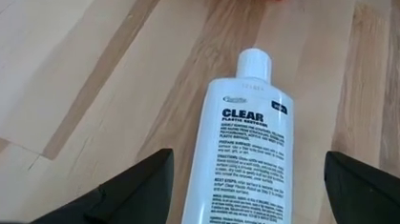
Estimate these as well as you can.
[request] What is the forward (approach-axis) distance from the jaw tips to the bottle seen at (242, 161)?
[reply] 6.9 centimeters or so.
